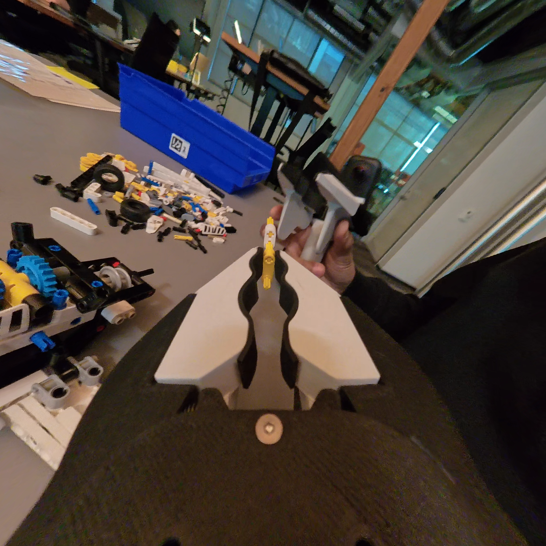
Input: Could you work out the distance between pixel [203, 458] and pixel [166, 284], in meters?
Output: Approximately 0.19 m.
Input: Checking: how far is pixel [516, 156] from my camera right now, in meters?
Output: Approximately 2.28 m.
Input: Can you tell me whether pixel [435, 157] or pixel [85, 460] is closer to the camera?
Output: Pixel [85, 460].
Input: How far back from the lens is pixel [203, 458], in meters?
Output: Approximately 0.05 m.
Input: Find the distance between pixel [516, 156] and pixel [435, 157]. Give it in meters.
Output: Approximately 1.13 m.
Input: Could you estimate how far pixel [511, 233] is from the camera, in meters?
Output: Approximately 2.26 m.
Input: In this picture, how far from the camera is pixel [166, 284], in meters?
Output: Approximately 0.22 m.
